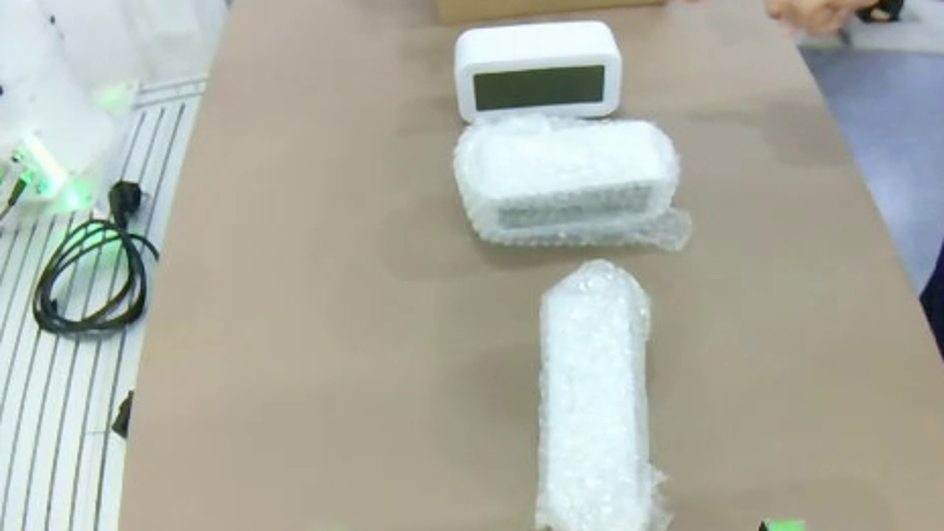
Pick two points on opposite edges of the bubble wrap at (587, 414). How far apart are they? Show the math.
Actual size ~ 5.8 cm
Endpoints: (540, 414), (645, 414)
Apparent size = 645 - 540 = 105 px
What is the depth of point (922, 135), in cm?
194.5
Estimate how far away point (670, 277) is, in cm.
53.8
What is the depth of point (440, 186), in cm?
58.8
